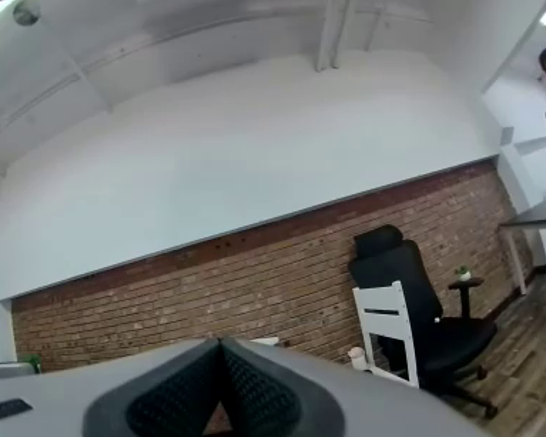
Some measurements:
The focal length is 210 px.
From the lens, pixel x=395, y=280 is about 1.26 m away.
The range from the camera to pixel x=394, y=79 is 1.96 m.
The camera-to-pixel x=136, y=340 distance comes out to 1.15 m.
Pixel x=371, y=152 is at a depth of 1.62 m.
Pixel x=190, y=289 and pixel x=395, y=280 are 1.32 m apart.
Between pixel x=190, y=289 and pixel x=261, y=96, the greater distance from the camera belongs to pixel x=261, y=96.
